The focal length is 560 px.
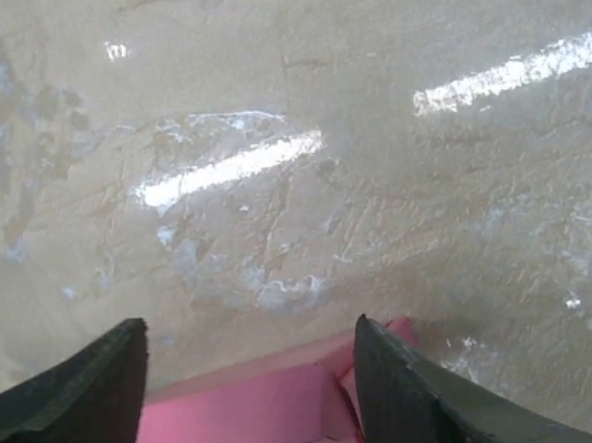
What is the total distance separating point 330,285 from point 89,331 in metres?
0.145

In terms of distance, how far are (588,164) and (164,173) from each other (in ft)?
0.583

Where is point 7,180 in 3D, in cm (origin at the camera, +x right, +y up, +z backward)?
(-16.7, 2.4, -31.3)

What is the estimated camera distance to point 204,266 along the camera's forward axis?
0.867 feet

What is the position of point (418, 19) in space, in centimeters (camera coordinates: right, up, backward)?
(4.5, 7.6, -21.8)

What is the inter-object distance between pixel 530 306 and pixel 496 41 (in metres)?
0.096

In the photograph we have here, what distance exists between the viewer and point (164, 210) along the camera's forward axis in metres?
0.271

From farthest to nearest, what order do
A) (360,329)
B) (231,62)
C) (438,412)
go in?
(231,62)
(360,329)
(438,412)

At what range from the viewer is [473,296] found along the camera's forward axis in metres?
0.217

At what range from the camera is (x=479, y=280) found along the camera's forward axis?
8.51 inches

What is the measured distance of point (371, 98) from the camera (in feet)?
0.746

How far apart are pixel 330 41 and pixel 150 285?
0.144 m

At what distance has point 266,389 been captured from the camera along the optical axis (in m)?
0.159

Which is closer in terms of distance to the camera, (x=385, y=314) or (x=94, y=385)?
(x=94, y=385)

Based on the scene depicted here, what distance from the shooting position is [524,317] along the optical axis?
211 millimetres

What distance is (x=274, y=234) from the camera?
24.8cm

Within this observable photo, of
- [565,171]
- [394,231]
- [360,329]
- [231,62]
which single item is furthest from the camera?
[231,62]

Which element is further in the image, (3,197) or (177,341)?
(3,197)

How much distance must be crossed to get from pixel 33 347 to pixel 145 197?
126mm

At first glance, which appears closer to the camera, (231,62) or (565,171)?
(565,171)

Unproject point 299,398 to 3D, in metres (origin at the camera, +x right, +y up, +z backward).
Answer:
(0.001, -0.049, -0.153)

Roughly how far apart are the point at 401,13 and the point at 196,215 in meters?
0.124

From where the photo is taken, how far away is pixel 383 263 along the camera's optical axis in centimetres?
23.0
